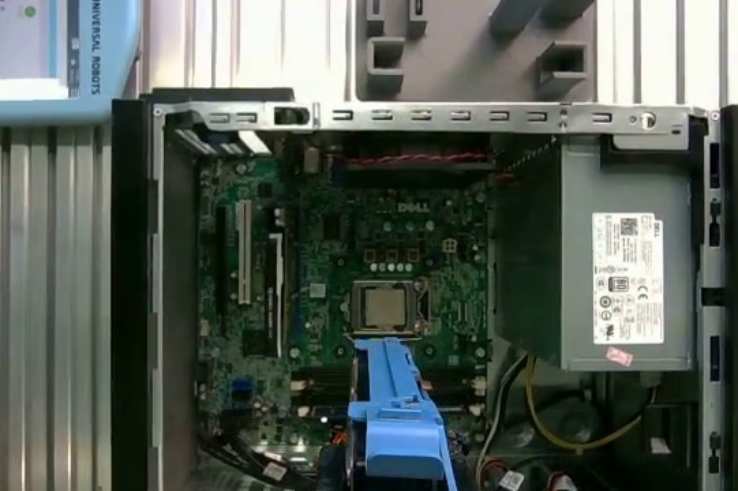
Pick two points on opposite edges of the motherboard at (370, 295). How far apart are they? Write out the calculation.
Actual size ≈ 24.2 cm
Opposite edges: (201, 295), (487, 295)
Apparent size = 487 - 201 = 286 px
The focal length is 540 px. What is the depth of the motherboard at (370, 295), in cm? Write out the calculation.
Depth = focal length × actual size / apparent size = 540 × 24.2 / 286 = 45.7 cm
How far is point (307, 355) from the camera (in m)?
0.455
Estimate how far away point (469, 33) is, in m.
0.466
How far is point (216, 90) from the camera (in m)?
0.318
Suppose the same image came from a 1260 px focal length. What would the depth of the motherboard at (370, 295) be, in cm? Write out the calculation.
Depth = focal length × actual size / apparent size = 1260 × 24.2 / 286 = 106.6 cm
